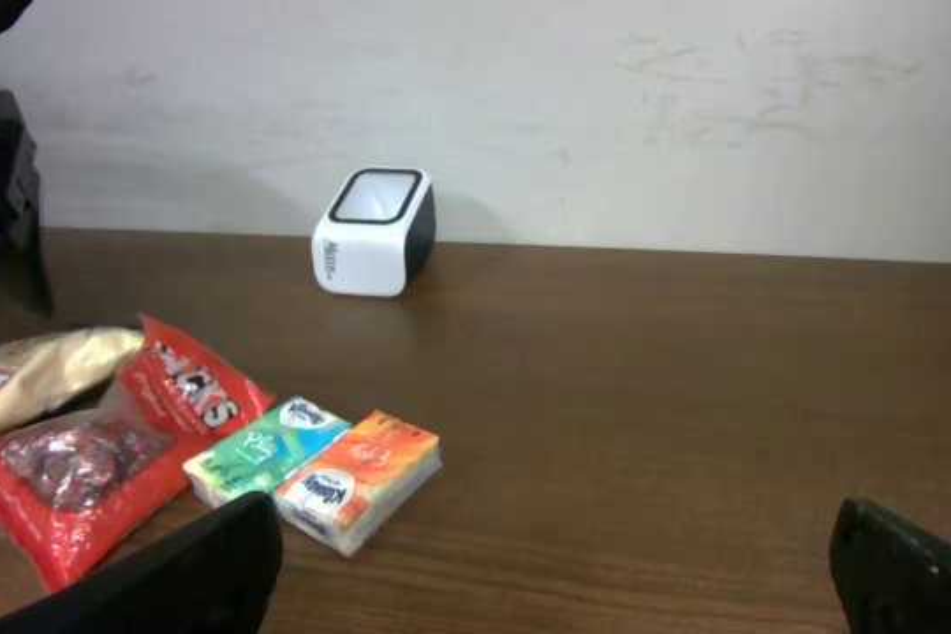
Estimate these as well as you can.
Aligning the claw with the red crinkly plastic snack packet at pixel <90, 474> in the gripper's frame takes 23.4 cm to the left and 12.1 cm down.
